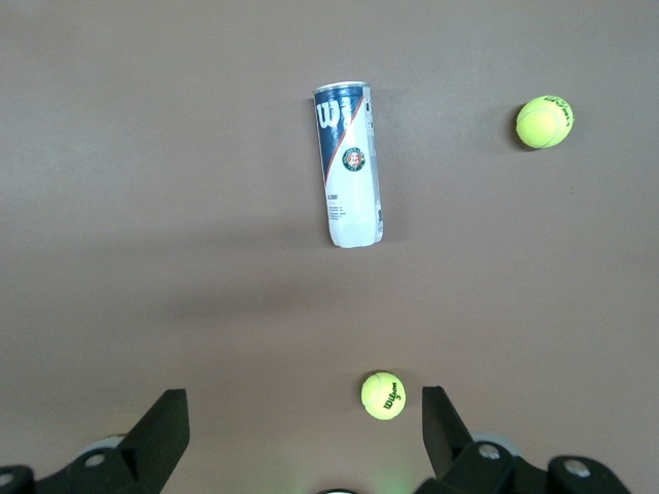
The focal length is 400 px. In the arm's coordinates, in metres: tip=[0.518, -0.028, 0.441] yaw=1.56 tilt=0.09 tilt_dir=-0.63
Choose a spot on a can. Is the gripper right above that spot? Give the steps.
Can: pixel (344, 107)
Where the gripper would land: (335, 239)
Gap right in the picture: about 0.012 m
Gap up in the picture: about 0.169 m
Picture right, in the arm's axes = (cos(yaw), sin(yaw)) = (cos(1.56), sin(1.56)) = (0.011, 1.000)
Picture up, in the arm's axes = (-sin(yaw), cos(yaw)) = (-1.000, 0.011)
Move = gap right * picture right + gap up * picture up = 0.012 * (0.011, 1.000) + 0.169 * (-1.000, 0.011) = (-0.169, 0.014) m
New position = tip + move = (0.518, -0.028) + (-0.169, 0.014) = (0.349, -0.014) m
Distance to move = sqrt((-0.169)^2 + 0.014^2) = 0.170 m
Lined up (within 0.02 m)? 0.170 >= 0.02, so no
